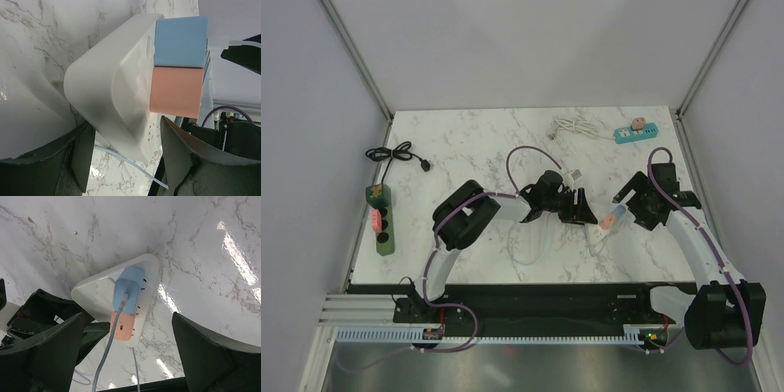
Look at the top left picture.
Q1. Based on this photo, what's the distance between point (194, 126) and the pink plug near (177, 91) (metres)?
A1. about 0.263 metres

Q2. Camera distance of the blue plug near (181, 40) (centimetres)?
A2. about 14.8 centimetres

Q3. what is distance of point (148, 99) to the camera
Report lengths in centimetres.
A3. about 15.2 centimetres

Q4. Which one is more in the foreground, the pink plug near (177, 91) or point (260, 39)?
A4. the pink plug near (177, 91)

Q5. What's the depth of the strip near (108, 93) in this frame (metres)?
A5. about 0.089 metres

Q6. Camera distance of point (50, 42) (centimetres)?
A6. about 11.5 centimetres

